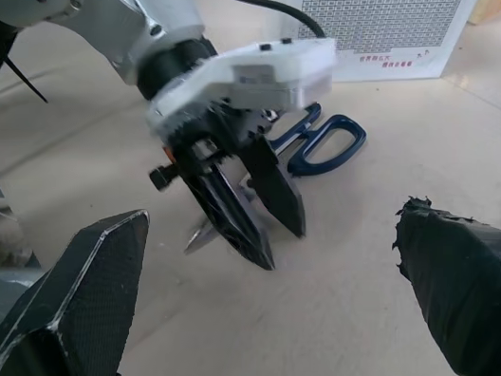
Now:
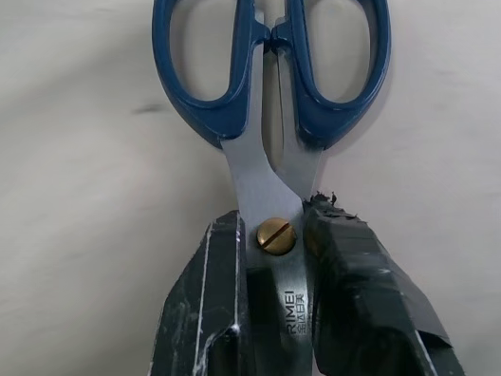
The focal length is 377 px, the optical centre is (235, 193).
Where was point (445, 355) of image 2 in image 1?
on the gripper
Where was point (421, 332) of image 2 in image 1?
on the gripper
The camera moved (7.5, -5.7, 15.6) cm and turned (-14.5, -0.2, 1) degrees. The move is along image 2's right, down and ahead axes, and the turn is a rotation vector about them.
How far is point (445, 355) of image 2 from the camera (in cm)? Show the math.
Match in image 1: it moves with the camera, so can't triangulate
Depth ≈ 5.8 cm
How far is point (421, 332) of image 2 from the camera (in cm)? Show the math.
Match in image 1: it moves with the camera, so can't triangulate
Depth ≈ 5.9 cm
